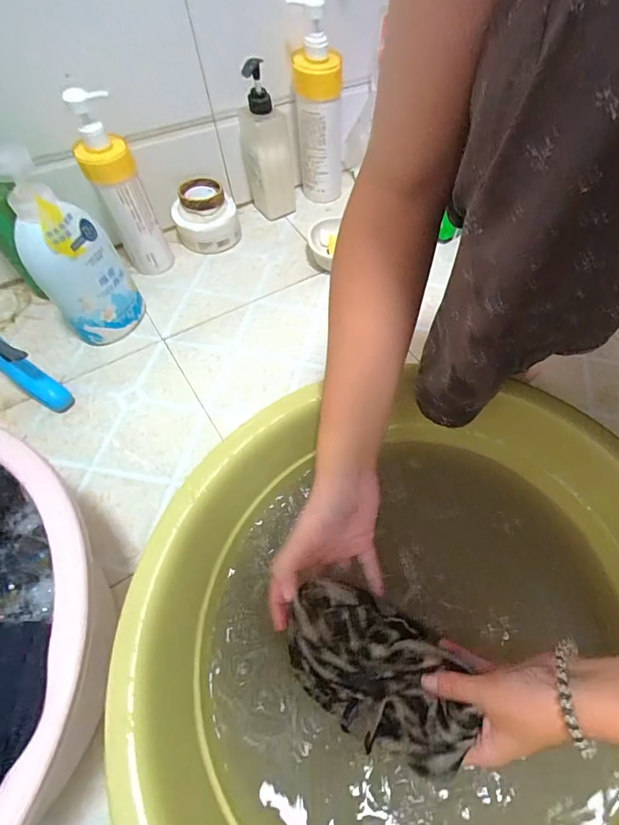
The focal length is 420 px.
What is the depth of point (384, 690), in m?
0.311
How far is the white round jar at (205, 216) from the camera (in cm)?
72.1
